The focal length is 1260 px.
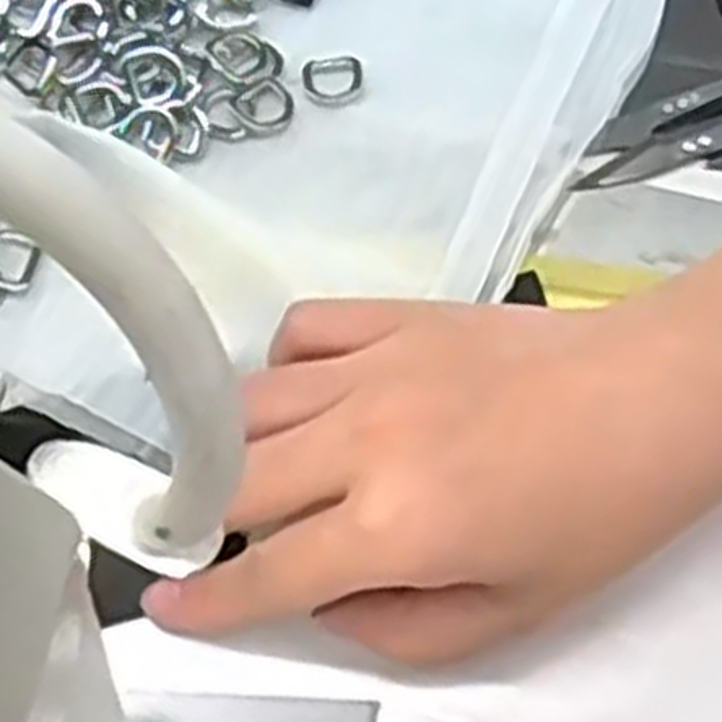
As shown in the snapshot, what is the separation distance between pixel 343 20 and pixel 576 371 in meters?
0.17

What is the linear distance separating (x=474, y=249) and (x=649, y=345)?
8.6cm

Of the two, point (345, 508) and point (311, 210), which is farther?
point (311, 210)

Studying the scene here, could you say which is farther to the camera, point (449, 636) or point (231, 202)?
point (231, 202)

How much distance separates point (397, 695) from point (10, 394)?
128mm

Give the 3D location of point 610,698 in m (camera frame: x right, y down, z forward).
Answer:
(0.062, 0.082, 0.319)

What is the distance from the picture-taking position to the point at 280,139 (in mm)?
390

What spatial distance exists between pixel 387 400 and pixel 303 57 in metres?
0.16

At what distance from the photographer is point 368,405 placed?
0.29 m

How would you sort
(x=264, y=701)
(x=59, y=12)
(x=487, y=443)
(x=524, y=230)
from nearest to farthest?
(x=487, y=443)
(x=264, y=701)
(x=524, y=230)
(x=59, y=12)

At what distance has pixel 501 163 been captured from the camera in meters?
0.38

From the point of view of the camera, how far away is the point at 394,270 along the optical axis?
0.36 metres

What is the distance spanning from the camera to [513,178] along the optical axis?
37.6cm

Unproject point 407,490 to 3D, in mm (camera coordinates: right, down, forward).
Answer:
(10, 28, 282)

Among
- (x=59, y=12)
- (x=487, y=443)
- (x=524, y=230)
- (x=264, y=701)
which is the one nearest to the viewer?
(x=487, y=443)

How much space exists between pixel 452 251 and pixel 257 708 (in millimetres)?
132

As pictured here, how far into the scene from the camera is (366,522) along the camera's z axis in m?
0.28

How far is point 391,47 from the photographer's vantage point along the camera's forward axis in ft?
1.33

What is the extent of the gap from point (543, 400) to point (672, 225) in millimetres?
111

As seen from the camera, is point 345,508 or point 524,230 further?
point 524,230

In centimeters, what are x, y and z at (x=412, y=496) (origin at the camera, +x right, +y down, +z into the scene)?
(1.2, 2.9, 28.2)

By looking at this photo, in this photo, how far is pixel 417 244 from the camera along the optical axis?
36.5 cm

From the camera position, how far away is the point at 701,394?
28.4 centimetres
